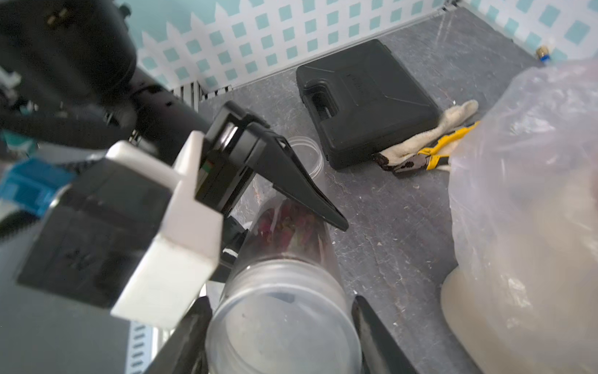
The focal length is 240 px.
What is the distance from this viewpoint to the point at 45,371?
14.19 inches

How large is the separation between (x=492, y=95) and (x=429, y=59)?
0.484ft

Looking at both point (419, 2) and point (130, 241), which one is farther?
point (419, 2)

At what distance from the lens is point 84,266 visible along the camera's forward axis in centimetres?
6.1

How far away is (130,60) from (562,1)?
2.398ft

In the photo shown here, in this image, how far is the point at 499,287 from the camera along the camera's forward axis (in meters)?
0.152

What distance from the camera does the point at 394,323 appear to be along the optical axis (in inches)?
13.19

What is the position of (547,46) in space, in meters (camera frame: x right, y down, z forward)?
(0.508, -0.270, 0.527)

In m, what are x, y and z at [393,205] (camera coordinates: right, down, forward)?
(0.153, 0.027, 0.411)

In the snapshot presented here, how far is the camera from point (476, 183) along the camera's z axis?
0.560ft

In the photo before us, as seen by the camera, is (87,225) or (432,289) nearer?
(87,225)

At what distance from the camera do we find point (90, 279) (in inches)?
2.48

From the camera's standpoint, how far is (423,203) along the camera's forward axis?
1.328 ft

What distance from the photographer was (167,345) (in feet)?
0.235

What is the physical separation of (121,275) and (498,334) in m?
0.190

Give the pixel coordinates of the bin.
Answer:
(487, 326)

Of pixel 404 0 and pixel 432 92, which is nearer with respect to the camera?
pixel 432 92

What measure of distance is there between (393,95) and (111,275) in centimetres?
46.1
